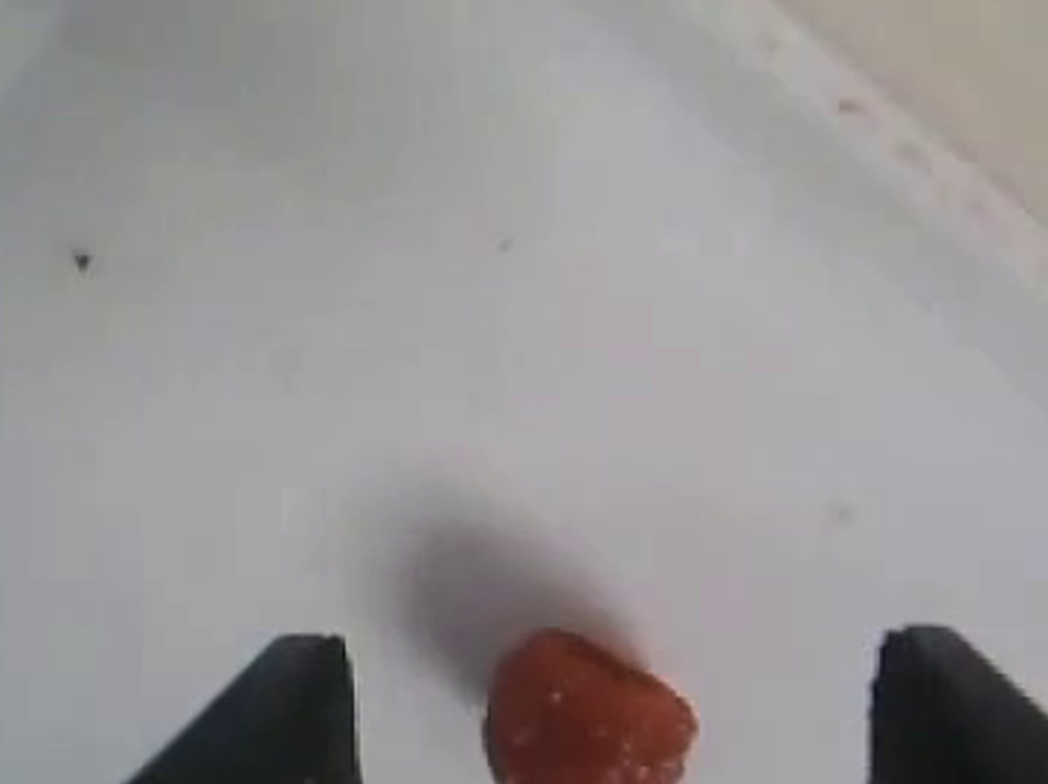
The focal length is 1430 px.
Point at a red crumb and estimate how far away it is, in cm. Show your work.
Location: (590, 736)
Edge pixels: (489, 711), (681, 775)
Size in the image = sqrt((681 - 489)**2 + (775 - 711)**2) = 202 px
Real size ~ 2.3 cm
Distance from the camera = focal length * real size / size in the image = 1430 * 2.3 / 202 = 16.3 cm
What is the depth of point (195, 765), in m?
0.093
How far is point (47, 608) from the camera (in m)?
0.181
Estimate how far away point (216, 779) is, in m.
0.091
